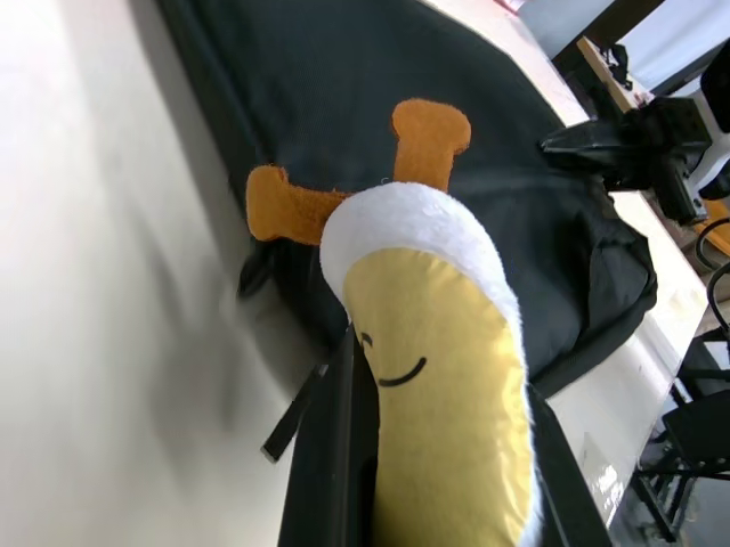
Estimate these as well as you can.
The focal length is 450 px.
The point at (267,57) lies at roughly 19 centimetres from the camera.
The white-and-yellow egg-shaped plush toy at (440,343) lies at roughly 6 centimetres from the camera.
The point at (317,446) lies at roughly 6 centimetres from the camera.
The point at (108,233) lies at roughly 14 centimetres from the camera.
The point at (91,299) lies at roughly 13 centimetres from the camera.
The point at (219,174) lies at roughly 18 centimetres from the camera.
